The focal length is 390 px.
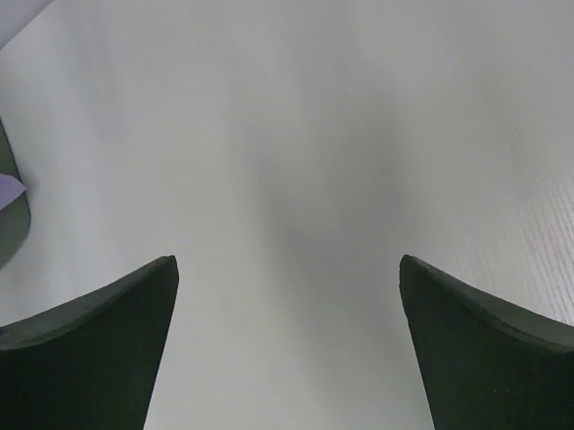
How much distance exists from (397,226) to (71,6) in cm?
54.2

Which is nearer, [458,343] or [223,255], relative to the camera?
[458,343]

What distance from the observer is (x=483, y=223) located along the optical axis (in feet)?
1.020

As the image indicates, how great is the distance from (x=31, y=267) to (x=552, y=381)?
66.8 cm

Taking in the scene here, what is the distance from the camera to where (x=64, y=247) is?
54.4 centimetres

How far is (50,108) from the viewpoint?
0.565 metres

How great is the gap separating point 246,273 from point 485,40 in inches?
11.79

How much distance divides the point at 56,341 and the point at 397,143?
312 mm

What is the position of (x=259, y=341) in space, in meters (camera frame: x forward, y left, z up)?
(0.400, 0.029, -0.130)

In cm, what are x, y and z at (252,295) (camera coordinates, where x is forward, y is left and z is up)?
(40.4, 3.7, -8.3)

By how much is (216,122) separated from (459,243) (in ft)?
0.904

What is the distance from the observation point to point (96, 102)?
1.703 ft

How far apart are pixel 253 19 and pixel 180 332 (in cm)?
35.4

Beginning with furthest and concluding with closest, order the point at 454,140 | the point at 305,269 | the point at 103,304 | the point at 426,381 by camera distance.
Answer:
1. the point at 305,269
2. the point at 454,140
3. the point at 426,381
4. the point at 103,304

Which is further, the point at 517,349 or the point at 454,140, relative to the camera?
the point at 454,140

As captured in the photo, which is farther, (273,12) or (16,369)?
(273,12)

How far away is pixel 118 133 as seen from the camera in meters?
0.499

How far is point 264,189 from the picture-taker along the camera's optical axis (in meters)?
0.399

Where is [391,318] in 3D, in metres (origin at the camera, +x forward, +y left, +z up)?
(0.342, -0.091, -0.090)

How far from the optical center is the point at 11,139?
1.990ft

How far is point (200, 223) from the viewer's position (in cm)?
43.5

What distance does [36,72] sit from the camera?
22.88 inches

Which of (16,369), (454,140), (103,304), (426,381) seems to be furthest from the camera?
(454,140)
